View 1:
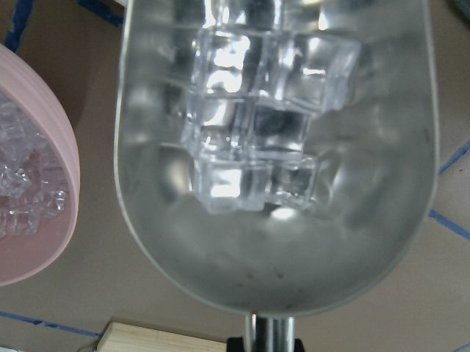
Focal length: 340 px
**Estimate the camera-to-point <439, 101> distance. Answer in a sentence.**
The z-distance from the camera to point <439, 101> is 312 mm.

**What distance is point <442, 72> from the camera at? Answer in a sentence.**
From the viewpoint of this photo, point <442, 72> is 296 mm away.

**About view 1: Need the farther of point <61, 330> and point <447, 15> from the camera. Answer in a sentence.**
In terms of distance to the camera, between point <61, 330> and point <447, 15> the larger belongs to point <61, 330>.

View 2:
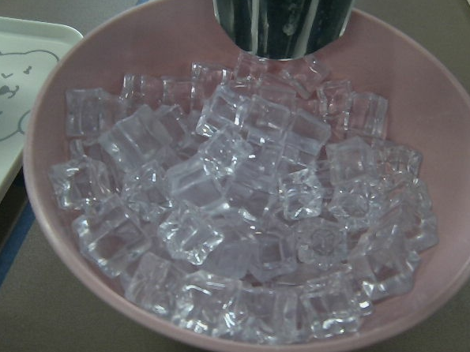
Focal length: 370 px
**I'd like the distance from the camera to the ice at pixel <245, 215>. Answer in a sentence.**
The distance from the camera to the ice at pixel <245, 215> is 174 mm.

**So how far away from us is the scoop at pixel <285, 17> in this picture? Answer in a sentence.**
Looking through the camera, the scoop at pixel <285, 17> is about 181 mm away.

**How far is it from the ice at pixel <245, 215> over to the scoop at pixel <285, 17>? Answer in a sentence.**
A string stretched from the ice at pixel <245, 215> to the scoop at pixel <285, 17> would measure 99 mm.

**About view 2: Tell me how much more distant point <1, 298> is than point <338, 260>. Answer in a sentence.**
How much farther point <1, 298> is than point <338, 260> from the camera: 29 mm.

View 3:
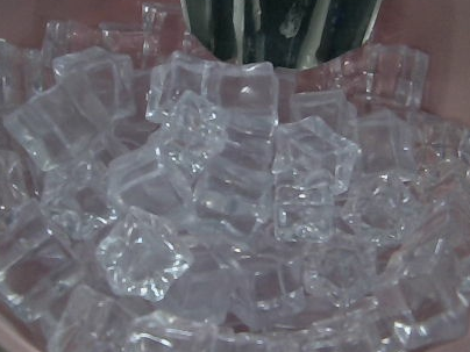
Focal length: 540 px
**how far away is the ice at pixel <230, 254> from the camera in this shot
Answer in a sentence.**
Looking through the camera, the ice at pixel <230, 254> is about 174 mm away.

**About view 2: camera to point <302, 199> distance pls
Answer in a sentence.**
Point <302, 199> sits 186 mm from the camera.

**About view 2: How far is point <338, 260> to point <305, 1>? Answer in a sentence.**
The distance from point <338, 260> to point <305, 1> is 125 mm.

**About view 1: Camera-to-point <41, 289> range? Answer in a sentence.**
Along the camera's viewing axis, point <41, 289> is 405 mm out.

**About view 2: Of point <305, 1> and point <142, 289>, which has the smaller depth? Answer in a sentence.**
Looking at point <305, 1> and point <142, 289>, the camera sits closer to point <142, 289>.

